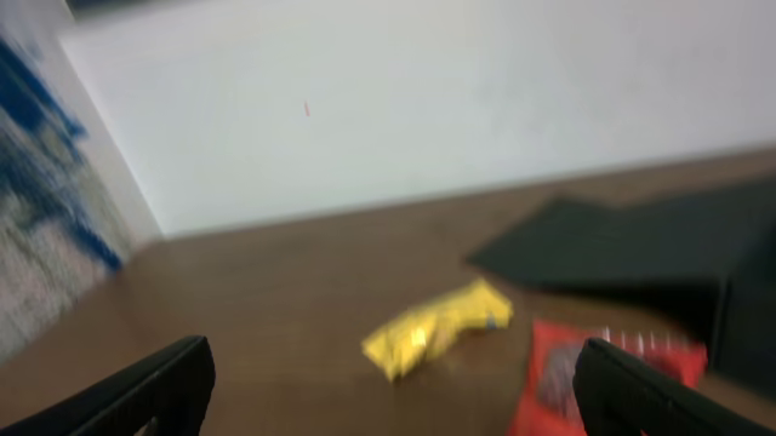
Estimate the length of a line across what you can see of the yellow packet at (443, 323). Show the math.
Actual size: about 13.1 cm
Edges: (369, 359), (502, 296)
Size in the image = sqrt((502 - 369)^2 + (359 - 296)^2) = 147 px
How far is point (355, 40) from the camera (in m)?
0.55
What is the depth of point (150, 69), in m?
0.60
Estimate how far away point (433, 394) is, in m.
0.30
